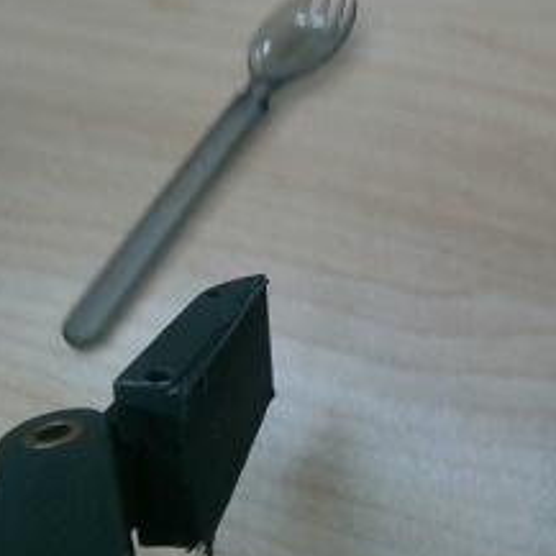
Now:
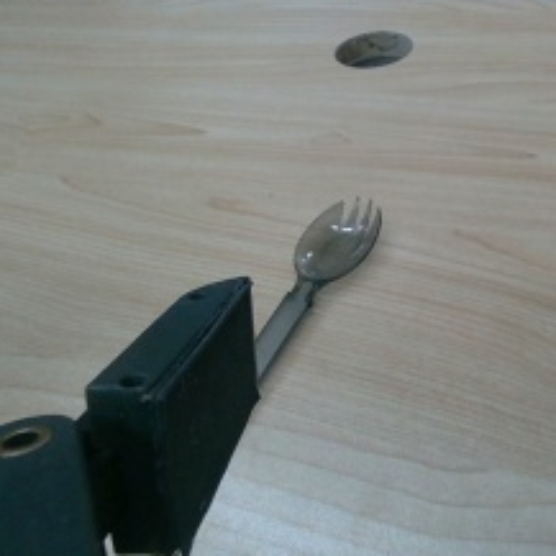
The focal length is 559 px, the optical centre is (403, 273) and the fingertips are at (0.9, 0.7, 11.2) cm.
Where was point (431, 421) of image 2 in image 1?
[406, 239]
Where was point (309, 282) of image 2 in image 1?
[264, 82]
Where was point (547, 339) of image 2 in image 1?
out of view
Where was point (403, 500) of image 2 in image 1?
[367, 328]
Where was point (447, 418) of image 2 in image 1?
[426, 236]
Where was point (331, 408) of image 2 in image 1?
[286, 225]
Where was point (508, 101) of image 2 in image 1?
out of view
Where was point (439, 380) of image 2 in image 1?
[419, 193]
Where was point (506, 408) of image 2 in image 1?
[499, 224]
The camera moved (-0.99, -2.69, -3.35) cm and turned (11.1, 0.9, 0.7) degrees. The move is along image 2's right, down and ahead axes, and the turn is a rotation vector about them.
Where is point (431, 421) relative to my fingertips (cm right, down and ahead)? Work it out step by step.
In image 1: (406, 239)
Lens distortion: small
Corrected for the turn = (406, 239) rotated by (-11.1, -0.9, -0.7) degrees = (397, 348)
Parallax in y = 348 - 421 = -73 px
Pixels from centre = 348 - 273 = 75 px
Depth = (focal length * move down - pixels from centre * move ahead) / parallax = (559 * (-2.69) - 75 * (-3.35)) / (-73) = (-1503.71 - (-251.25)) / (-73) = -1252.46 / (-73) = 17.2 cm
Right of the camera = (x - centre x) * depth / focal length = (431 - 403) * 17.2 / 559 = 0.9 cm
Down from the camera = (y - centre y) * depth / focal length = (421 - 273) * 17.2 / 559 = 4.6 cm
From the fingertips = (right, down, depth) - fingertips = (0.9, 4.6, 17.2) - (0.9, 0.7, 11.2) = (0.0, 3.9, 6.0) cm
Between the fingers? no
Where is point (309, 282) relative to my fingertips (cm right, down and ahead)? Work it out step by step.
In image 1: (264, 82)
Lens distortion: small
Corrected for the turn = (264, 82) rotated by (-11.1, -0.9, -0.7) degrees = (259, 198)
Parallax in y = 198 - 282 = -84 px
Pixels from centre = 198 - 273 = -75 px
Depth = (focal length * move down - pixels from centre * move ahead) / parallax = (559 * (-2.69) - (-75) * (-3.35)) / (-84) = (-1503.71 - 251.25) / (-84) = -1754.96 / (-84) = 20.9 cm
Right of the camera = (x - centre x) * depth / focal length = (309 - 403) * 20.9 / 559 = -3.5 cm
Down from the camera = (y - centre y) * depth / focal length = (282 - 273) * 20.9 / 559 = 0.3 cm
From the fingertips = (right, down, depth) - fingertips = (-3.5, 0.3, 20.9) - (0.9, 0.7, 11.2) = (-4.4, -0.4, 9.7) cm
Between the fingers? no
